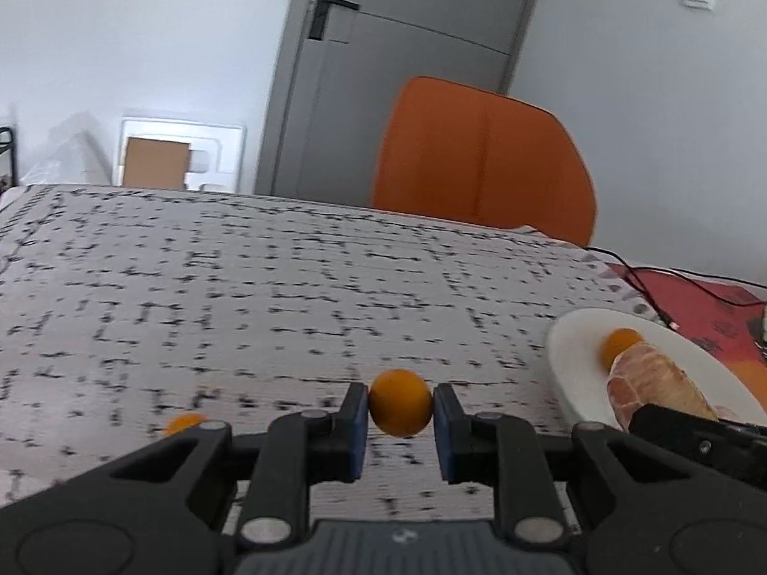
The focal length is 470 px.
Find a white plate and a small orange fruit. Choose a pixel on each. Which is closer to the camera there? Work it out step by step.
White plate: at (576, 336), depth ≈ 32.5 cm
Small orange fruit: at (399, 395), depth ≈ 13.2 cm
Compare the depths: 13.2 < 32.5
Closer to the camera: small orange fruit
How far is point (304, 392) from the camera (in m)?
0.250
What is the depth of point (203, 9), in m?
1.270
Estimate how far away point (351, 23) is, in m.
1.435
